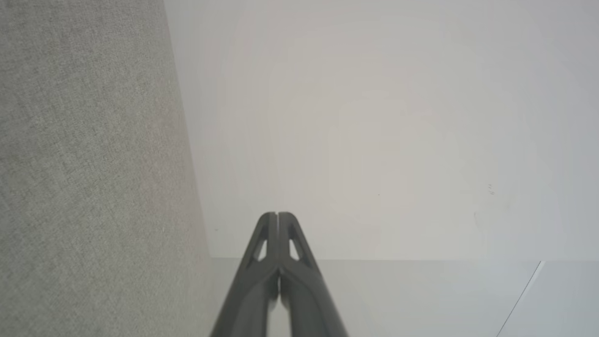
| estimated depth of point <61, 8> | 0.163 meters |
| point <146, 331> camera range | 0.259 meters |
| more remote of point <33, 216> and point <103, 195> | point <103, 195> |
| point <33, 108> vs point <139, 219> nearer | point <33, 108> |
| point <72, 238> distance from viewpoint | 0.169 meters |
